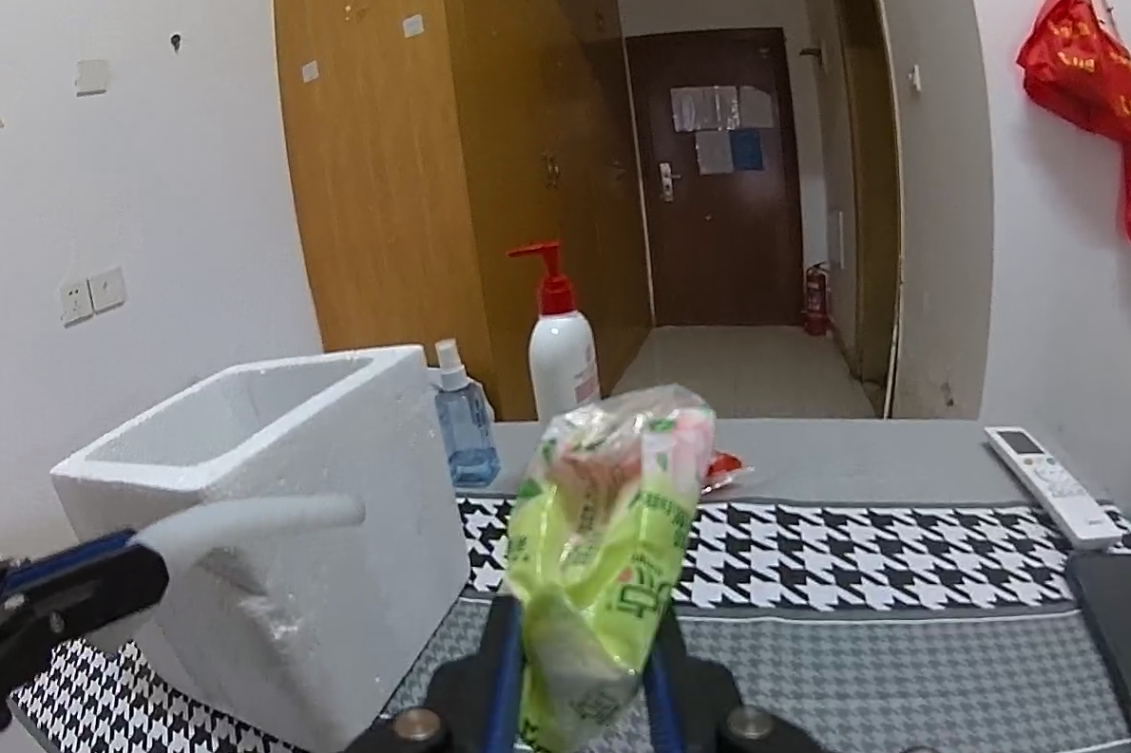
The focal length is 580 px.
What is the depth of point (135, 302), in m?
1.009
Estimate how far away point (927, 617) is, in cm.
28.8
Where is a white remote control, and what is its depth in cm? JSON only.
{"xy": [1073, 508], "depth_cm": 31.8}
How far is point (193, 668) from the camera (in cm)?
25.5
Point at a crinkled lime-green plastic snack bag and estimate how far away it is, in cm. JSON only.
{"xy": [603, 513], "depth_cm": 11.8}
